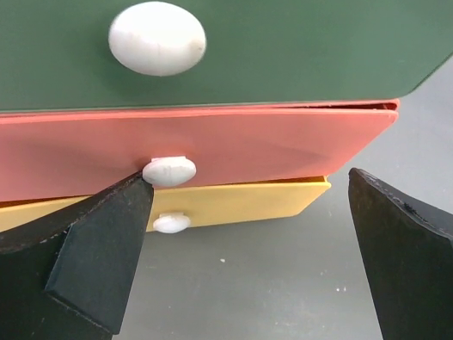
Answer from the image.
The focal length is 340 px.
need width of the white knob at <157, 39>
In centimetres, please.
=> About 2.1 centimetres
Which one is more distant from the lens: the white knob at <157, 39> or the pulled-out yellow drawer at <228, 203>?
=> The pulled-out yellow drawer
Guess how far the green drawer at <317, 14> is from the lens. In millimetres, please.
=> About 82 millimetres
